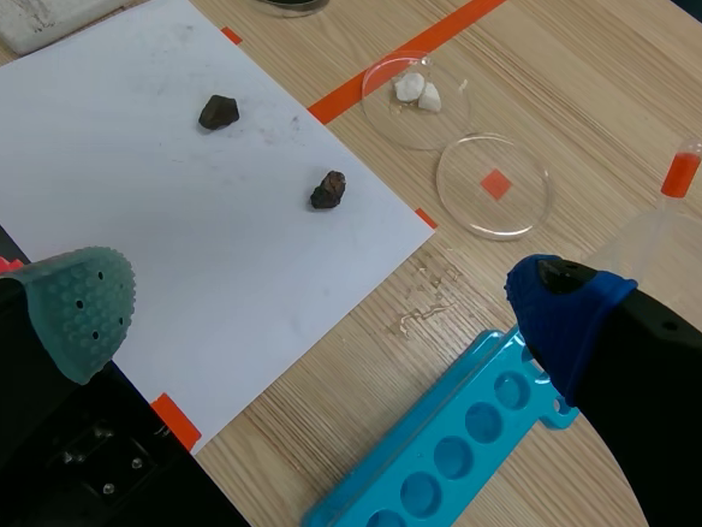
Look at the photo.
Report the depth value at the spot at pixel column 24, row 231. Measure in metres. 0.304 m
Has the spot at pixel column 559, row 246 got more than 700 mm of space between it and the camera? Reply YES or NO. NO
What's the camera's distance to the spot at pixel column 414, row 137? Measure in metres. 0.368 m
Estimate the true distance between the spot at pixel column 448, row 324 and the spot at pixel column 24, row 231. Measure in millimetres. 282 mm
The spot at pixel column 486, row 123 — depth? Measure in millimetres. 383 mm
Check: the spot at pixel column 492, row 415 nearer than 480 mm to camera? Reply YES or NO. YES
